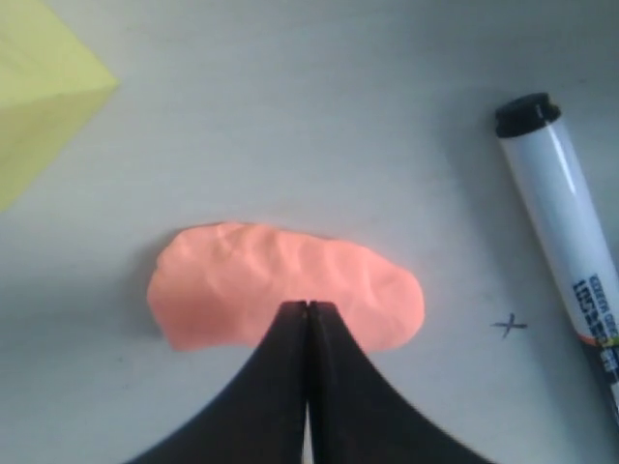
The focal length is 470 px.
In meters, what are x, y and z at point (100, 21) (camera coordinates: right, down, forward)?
(-0.057, -0.052, 0.131)

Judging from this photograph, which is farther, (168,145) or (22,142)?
(168,145)

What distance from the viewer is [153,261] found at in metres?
0.154

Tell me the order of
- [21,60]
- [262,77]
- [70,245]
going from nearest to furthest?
[21,60] < [262,77] < [70,245]

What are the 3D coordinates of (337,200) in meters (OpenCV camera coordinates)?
(0.009, -0.003, 0.142)

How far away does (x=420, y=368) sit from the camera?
15.9 centimetres

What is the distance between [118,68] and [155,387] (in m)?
0.109

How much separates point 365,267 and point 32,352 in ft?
0.404

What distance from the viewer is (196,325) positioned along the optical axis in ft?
0.486

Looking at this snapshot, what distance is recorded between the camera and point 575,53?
0.406 feet

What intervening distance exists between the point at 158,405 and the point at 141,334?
0.097 ft

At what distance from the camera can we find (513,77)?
0.417ft

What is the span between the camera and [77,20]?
132 millimetres

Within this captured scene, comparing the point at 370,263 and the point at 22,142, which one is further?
the point at 370,263

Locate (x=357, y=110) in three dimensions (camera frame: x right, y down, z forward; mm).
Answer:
(14, -28, 133)

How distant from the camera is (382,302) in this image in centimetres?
14.1

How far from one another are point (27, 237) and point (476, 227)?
5.56 inches

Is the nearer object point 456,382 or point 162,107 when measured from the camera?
point 162,107

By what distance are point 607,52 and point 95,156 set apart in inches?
5.68

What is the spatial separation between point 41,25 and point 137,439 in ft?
0.474

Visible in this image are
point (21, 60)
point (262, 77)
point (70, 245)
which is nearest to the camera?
point (21, 60)

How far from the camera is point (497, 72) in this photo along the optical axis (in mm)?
127

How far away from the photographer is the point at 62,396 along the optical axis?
0.578 feet
